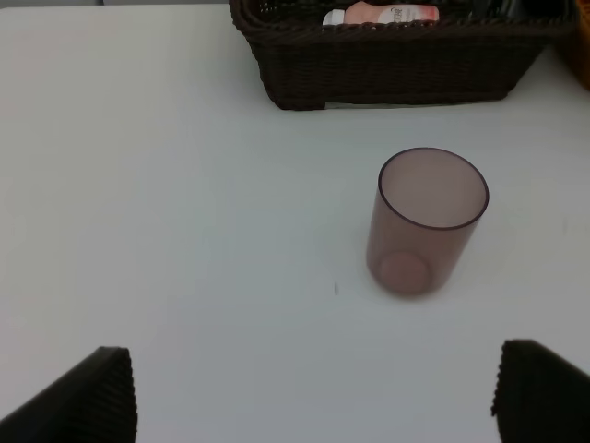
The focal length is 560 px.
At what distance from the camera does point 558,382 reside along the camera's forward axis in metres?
0.098

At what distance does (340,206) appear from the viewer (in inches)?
18.19

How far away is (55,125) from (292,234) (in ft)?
0.789

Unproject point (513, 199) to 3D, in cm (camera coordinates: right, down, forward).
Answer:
(18.0, -2.1, 47.3)

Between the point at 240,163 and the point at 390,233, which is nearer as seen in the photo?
the point at 390,233

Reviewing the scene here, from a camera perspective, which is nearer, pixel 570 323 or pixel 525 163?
pixel 570 323

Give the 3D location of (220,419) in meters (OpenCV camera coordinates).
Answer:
(-0.049, 0.121, 0.351)

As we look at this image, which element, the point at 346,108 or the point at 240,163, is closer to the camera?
the point at 240,163

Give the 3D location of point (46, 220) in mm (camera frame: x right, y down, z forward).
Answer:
(-197, -4, 439)

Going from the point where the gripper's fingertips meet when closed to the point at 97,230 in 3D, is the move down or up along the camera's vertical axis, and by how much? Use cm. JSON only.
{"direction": "up", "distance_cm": 2.6}

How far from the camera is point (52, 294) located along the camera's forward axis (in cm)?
40.0

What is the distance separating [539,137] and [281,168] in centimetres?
24.3

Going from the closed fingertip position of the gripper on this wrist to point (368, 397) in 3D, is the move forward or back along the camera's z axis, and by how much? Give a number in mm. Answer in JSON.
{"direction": "forward", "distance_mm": 240}

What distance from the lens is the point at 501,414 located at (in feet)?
0.397

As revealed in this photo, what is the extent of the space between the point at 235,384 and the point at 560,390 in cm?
29.2

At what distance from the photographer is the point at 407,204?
400mm

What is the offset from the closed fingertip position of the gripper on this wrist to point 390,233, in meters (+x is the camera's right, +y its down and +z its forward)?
(0.054, -0.025, 0.232)

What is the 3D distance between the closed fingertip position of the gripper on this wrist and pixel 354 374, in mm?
261

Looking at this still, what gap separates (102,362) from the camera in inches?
4.30

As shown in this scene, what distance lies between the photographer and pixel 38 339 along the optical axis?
1.242 feet

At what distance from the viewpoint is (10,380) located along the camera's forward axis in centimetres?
36.0

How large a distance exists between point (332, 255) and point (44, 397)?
34.2 cm

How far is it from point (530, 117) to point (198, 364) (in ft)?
1.262

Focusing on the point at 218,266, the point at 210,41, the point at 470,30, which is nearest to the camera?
the point at 218,266

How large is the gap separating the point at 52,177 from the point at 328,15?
31.4 cm

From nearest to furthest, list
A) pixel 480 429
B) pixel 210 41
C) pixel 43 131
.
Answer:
pixel 480 429, pixel 43 131, pixel 210 41

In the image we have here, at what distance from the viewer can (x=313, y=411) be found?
0.356m
